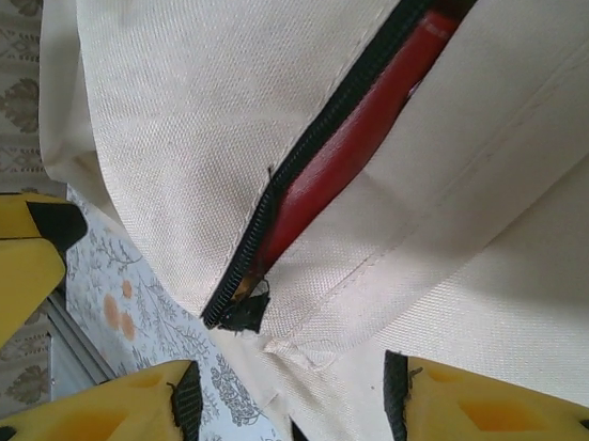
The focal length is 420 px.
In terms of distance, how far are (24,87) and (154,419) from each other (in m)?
0.585

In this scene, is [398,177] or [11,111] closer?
[398,177]

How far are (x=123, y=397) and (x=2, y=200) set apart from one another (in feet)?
0.511

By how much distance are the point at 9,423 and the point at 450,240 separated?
9.9 cm

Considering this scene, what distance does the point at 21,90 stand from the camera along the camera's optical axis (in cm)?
51.3

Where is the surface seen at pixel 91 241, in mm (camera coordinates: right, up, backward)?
(-228, -24, -463)

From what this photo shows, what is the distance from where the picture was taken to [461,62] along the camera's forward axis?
9.2 cm

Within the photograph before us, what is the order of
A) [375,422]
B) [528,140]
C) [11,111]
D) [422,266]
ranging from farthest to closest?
[11,111], [375,422], [422,266], [528,140]

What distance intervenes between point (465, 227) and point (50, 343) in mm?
690

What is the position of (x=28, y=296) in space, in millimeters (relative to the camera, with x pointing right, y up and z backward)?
(-87, -25, -134)

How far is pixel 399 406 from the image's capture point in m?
0.084

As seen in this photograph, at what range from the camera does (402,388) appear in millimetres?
82

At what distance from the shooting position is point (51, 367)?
2.063 feet

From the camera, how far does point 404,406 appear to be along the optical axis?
0.265 ft

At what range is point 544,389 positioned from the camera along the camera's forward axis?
12.0cm

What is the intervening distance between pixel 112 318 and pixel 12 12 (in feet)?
1.252

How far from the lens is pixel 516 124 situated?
0.290 feet

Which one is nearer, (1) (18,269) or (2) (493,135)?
(2) (493,135)

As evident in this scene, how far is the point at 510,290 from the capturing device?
0.372ft

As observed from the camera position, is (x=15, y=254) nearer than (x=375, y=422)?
Yes

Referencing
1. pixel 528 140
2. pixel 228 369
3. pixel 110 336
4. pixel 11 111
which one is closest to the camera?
pixel 528 140

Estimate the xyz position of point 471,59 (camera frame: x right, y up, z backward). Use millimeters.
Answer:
(39, 35, -90)

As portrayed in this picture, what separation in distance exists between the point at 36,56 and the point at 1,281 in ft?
1.655
